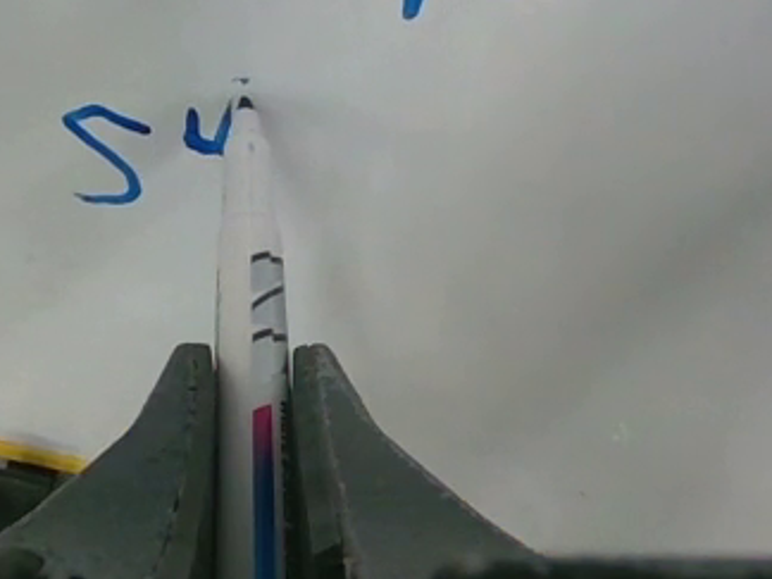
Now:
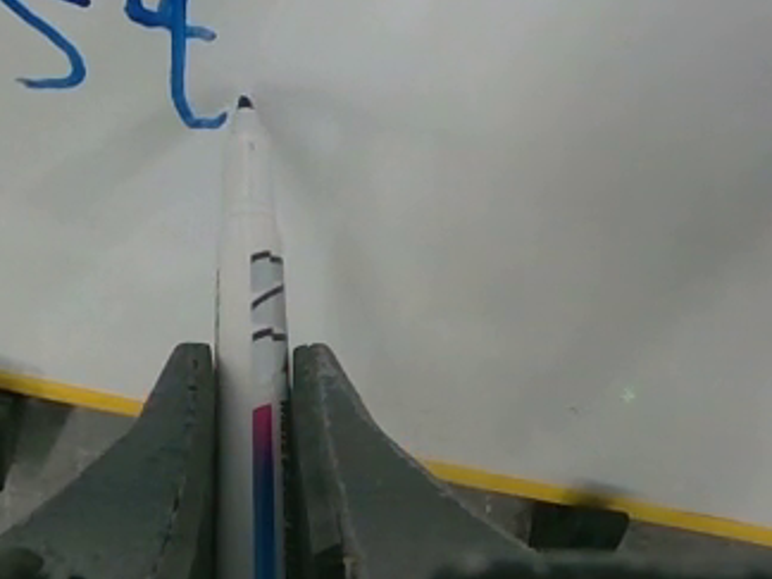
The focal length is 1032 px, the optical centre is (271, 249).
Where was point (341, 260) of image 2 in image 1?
[372, 359]
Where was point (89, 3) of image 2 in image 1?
[149, 131]
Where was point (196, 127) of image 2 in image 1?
hidden
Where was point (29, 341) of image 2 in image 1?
[67, 423]
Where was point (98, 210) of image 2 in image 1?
[144, 310]
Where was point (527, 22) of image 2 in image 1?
[559, 161]
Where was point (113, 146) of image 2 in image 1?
[162, 255]
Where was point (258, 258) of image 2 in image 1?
moved
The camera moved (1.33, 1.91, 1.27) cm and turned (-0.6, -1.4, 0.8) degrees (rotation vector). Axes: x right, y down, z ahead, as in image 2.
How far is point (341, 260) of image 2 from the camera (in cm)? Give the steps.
Same point in image 1: (372, 359)
Lens distortion: small
Without the rotation = (372, 359) rotated by (0.6, 1.4, -0.8) degrees = (399, 347)
Parallax in y = 347 - 260 = 87 px
Pixels from centre = 347 - 249 = 98 px
Depth = (focal length · move down - pixels from centre · move ahead) / parallax = (1032 · 1.91 - 98 · 1.27) / 87 = (1971.12 - 124.46) / 87 = 1846.66 / 87 = 21.2 cm
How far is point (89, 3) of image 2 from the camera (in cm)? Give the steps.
Same point in image 1: (149, 131)
Lens distortion: small
Without the rotation = (149, 131) rotated by (0.6, 1.4, -0.8) degrees = (173, 122)
Parallax in y = 122 - 3 = 119 px
Pixels from centre = 122 - 249 = -127 px
Depth = (focal length · move down - pixels from centre · move ahead) / parallax = (1032 · 1.91 - (-127) · 1.27) / 119 = (1971.12 - (-161.29)) / 119 = 2132.41 / 119 = 17.9 cm
